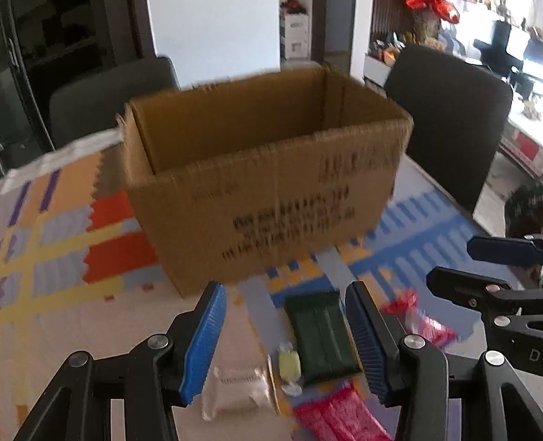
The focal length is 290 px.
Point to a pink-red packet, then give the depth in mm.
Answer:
(342,429), 168 mm

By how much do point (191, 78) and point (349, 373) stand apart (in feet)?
4.475

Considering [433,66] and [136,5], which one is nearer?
[433,66]

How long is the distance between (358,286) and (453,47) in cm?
391.2

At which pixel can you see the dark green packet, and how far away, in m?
(324, 336), 0.231 m

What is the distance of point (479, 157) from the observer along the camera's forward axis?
554 millimetres

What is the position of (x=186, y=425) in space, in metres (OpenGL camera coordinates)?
(-0.074, -0.173, -0.187)

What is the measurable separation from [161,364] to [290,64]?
3.552 metres

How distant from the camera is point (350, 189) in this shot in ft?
0.786

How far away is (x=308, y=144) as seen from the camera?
18.6cm

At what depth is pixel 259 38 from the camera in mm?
1175

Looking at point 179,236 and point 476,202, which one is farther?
point 476,202

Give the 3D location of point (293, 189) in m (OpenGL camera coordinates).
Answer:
(0.017, 0.024, -0.213)

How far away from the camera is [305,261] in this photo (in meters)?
0.299

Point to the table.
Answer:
[25, 267]

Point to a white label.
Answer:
(236,392)

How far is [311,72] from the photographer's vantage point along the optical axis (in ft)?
0.971

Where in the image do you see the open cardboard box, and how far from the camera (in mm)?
[261, 174], 192 mm

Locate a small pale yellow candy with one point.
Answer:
[289,366]

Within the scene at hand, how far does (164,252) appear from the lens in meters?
0.211

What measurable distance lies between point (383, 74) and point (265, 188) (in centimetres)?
233.3

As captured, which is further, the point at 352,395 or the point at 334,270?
the point at 334,270

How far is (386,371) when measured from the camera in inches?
2.67
